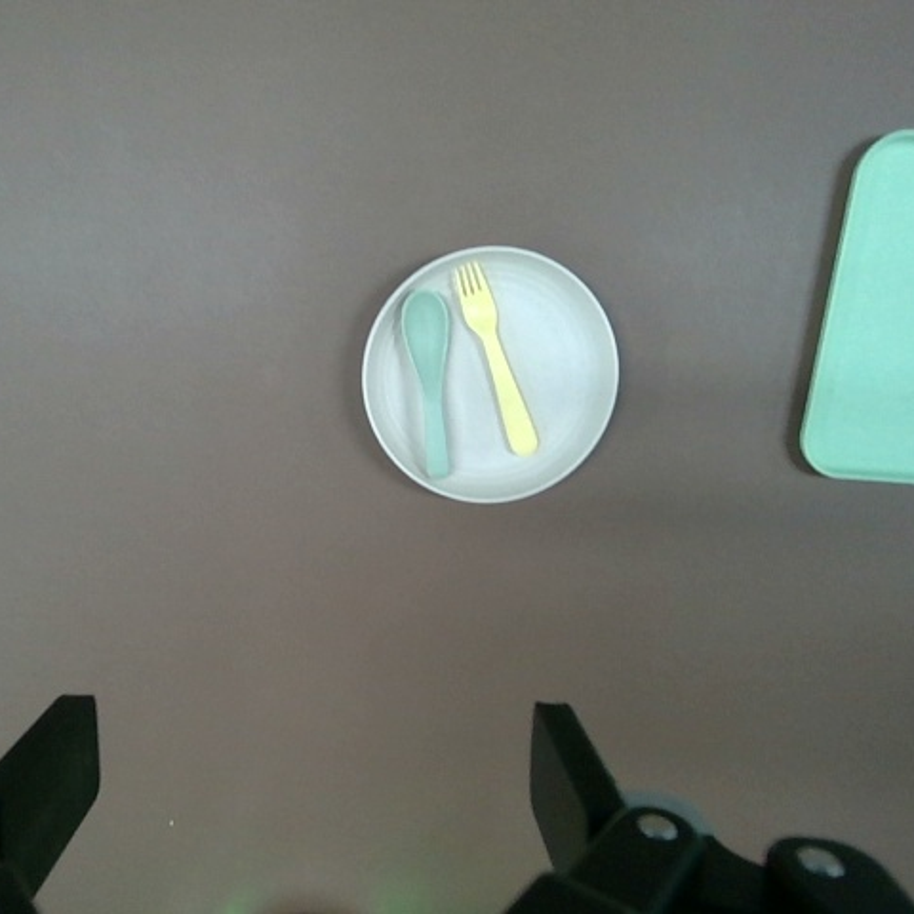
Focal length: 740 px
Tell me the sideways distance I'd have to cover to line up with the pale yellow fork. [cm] 9.9cm to the right
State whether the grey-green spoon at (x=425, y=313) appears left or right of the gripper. right
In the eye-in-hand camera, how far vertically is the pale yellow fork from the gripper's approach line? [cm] 14.0cm up
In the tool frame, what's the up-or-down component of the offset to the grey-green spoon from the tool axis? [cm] 14.1cm up
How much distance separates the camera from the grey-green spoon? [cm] roughly 54.8cm
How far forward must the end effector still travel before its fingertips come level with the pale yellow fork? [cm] roughly 40.3cm
